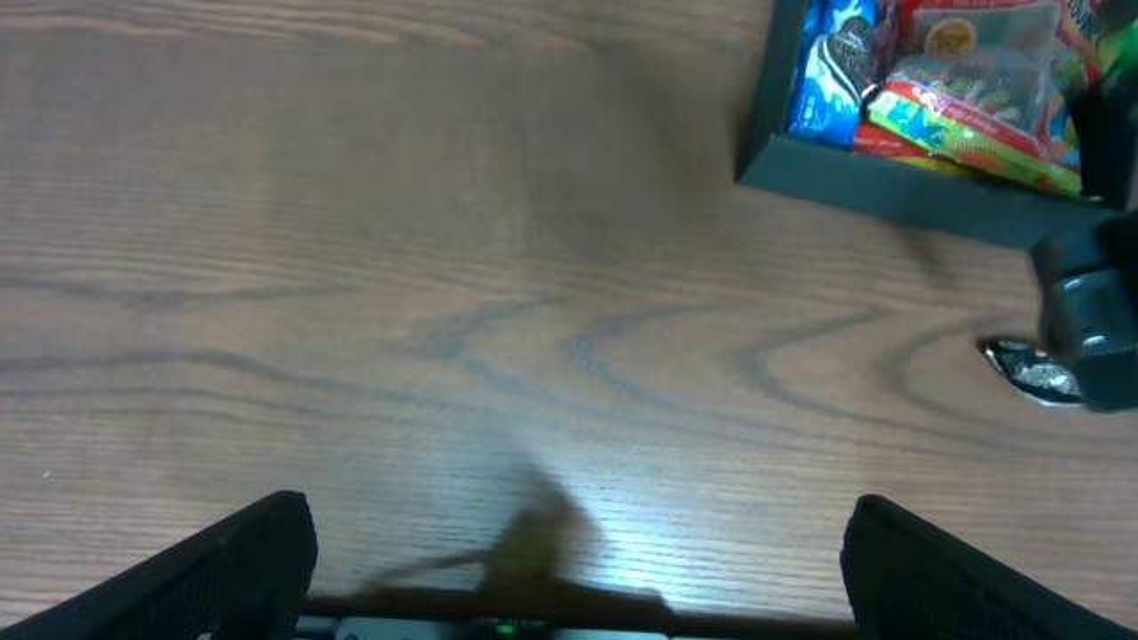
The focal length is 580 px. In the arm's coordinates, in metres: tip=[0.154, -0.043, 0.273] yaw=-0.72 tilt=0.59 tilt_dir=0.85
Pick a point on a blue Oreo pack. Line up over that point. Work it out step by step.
Blue Oreo pack: at (831, 80)
Where the gripper would land: (569, 428)
Error right in the picture ≈ 0.141 m
Error up in the picture ≈ 0.194 m
Picture right, in the arm's axes = (cos(yaw), sin(yaw)) = (cos(-0.72), sin(-0.72)) = (0.752, -0.659)
Picture up, in the arm's axes = (-sin(yaw), cos(yaw)) = (0.659, 0.752)
Move = error right × picture right + error up × picture up = 0.141 × (0.752, -0.659) + 0.194 × (0.659, 0.752) = (0.234, 0.053) m
Target = tip + move = (0.154, -0.043) + (0.234, 0.053) = (0.388, 0.010) m
Length of the move = √(0.234² + 0.053²) = 0.240 m
Lined up before moving (within 0.02 m)? 0.240 ≥ 0.02, so no
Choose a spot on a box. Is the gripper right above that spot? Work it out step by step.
Box: at (998, 214)
Where the gripper would land: (569, 428)
Error right in the picture ≈ 0.259 m
Error up in the picture ≈ 0.134 m
Picture right, in the arm's axes = (cos(yaw), sin(yaw)) = (cos(-0.72), sin(-0.72)) = (0.752, -0.659)
Picture up, in the arm's axes = (-sin(yaw), cos(yaw)) = (0.659, 0.752)
Move = error right × picture right + error up × picture up = 0.259 × (0.752, -0.659) + 0.134 × (0.659, 0.752) = (0.283, -0.070) m
Target = tip + move = (0.154, -0.043) + (0.283, -0.070) = (0.437, -0.113) m
Length of the move = √(0.283² + (-0.070)²) = 0.292 m
Lined up (within 0.02 m)? 0.292 ≥ 0.02, so no
